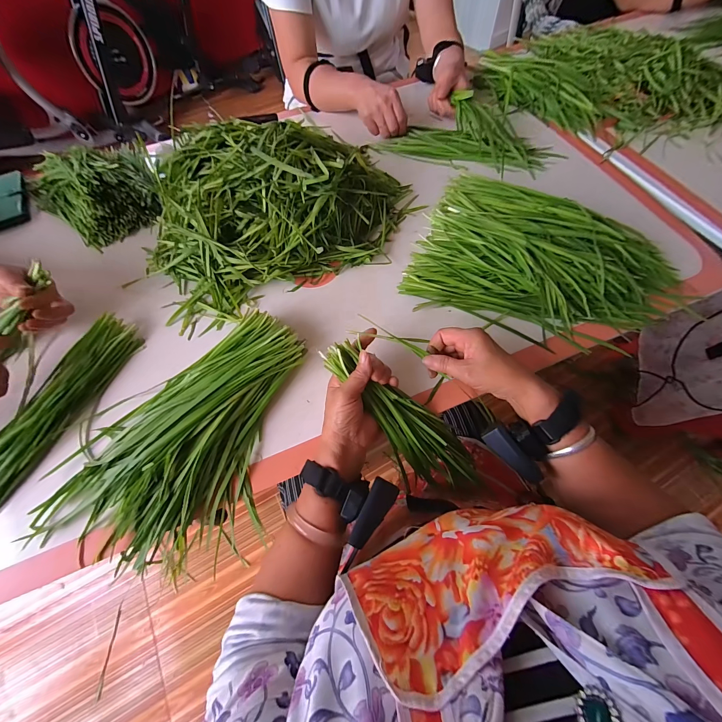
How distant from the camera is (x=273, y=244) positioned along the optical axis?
0.48 meters

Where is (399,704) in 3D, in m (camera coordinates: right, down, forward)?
(0.021, 0.184, 0.165)

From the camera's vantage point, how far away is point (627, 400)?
1.07 meters

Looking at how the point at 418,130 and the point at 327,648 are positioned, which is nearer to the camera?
the point at 327,648

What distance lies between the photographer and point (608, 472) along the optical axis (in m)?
0.30

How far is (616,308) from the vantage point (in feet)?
1.48

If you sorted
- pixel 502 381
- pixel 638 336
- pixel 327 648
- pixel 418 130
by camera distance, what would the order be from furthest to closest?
pixel 638 336 > pixel 418 130 > pixel 502 381 > pixel 327 648

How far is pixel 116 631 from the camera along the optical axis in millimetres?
896

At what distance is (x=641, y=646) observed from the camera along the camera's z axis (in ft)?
0.55

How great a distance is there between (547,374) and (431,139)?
0.99 meters

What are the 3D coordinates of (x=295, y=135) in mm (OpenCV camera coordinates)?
(-104, -356, 484)

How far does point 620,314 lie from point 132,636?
1415 millimetres

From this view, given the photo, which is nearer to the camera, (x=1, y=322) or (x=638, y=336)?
(x=1, y=322)

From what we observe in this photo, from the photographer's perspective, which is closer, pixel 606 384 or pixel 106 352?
pixel 106 352

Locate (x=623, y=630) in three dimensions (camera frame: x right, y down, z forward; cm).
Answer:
(15.0, 15.4, 17.5)

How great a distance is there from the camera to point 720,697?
14.2 centimetres

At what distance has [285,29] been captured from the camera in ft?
2.28

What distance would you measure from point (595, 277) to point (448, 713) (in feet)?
1.63

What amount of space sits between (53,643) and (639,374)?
6.519 ft

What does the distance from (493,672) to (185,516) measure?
0.32 metres

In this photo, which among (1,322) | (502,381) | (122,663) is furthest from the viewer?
(122,663)

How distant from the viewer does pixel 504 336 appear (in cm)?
45.1

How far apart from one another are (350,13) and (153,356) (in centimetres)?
91.1
